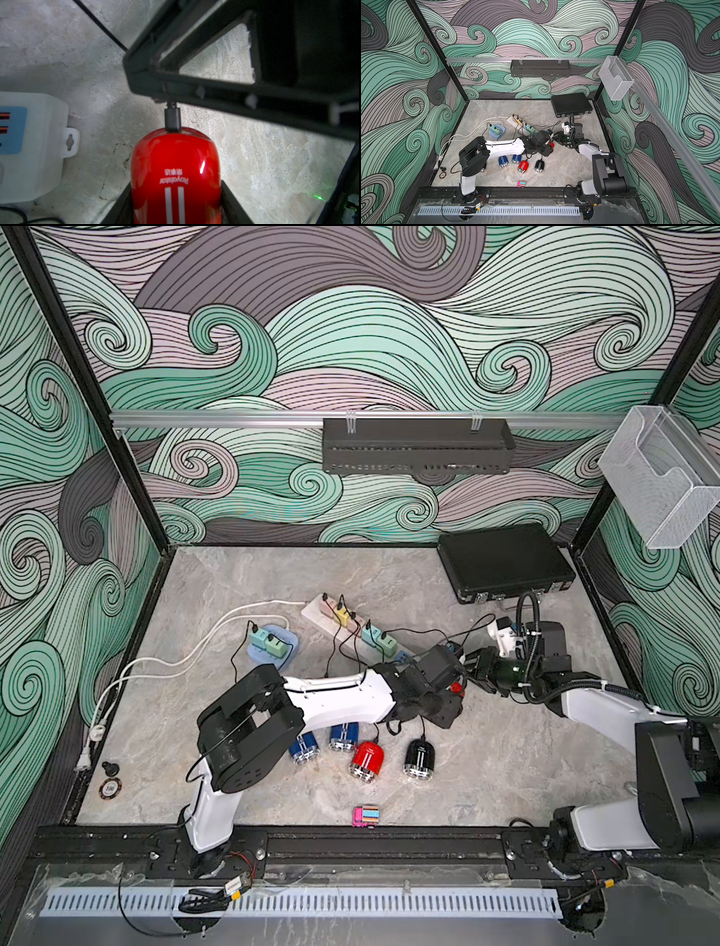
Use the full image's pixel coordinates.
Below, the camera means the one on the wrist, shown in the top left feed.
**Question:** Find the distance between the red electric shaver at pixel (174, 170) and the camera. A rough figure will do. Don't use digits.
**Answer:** seven centimetres

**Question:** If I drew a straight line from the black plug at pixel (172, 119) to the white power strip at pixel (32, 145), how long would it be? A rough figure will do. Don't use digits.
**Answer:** eleven centimetres

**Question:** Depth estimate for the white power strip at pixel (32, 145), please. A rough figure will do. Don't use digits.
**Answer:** ten centimetres

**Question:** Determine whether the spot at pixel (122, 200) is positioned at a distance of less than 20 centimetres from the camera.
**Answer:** yes

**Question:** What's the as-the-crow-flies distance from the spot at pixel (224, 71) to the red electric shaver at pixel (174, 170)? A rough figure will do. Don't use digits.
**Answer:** sixteen centimetres

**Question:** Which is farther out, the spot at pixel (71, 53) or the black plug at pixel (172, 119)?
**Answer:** the spot at pixel (71, 53)

